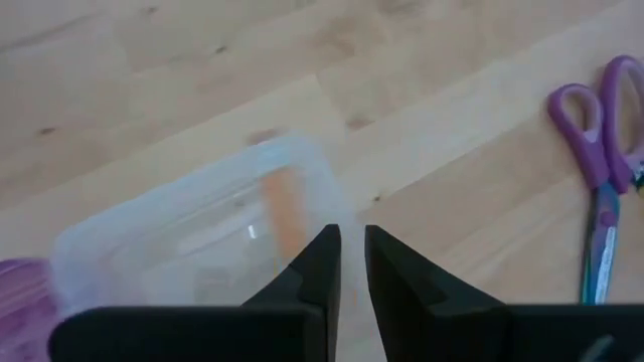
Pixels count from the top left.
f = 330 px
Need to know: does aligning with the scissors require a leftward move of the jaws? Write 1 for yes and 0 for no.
0
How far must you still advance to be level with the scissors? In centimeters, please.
11.3 centimeters or so.
